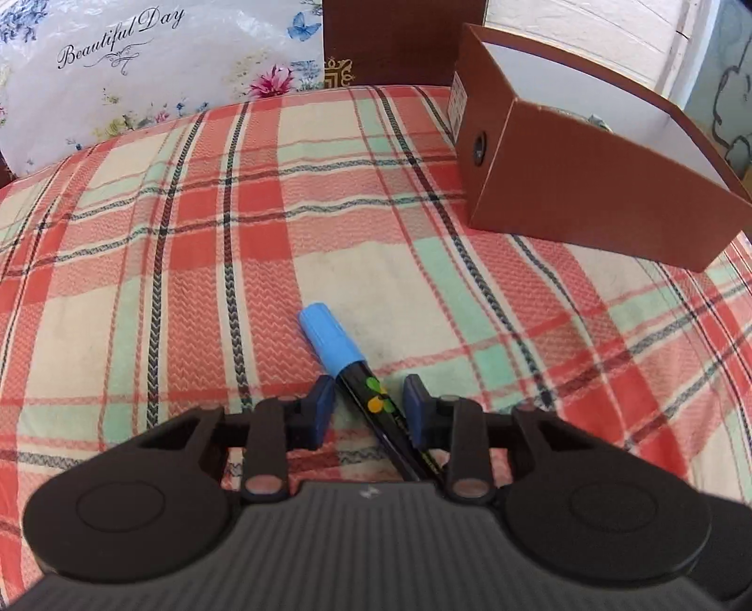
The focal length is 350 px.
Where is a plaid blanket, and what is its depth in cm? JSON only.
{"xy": [163, 259], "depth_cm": 20.2}
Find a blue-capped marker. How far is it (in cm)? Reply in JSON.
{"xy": [340, 357], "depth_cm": 15.7}
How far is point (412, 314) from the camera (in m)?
0.193
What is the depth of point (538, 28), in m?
0.349
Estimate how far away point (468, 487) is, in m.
0.060
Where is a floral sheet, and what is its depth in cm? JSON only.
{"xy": [147, 51], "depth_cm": 25.9}
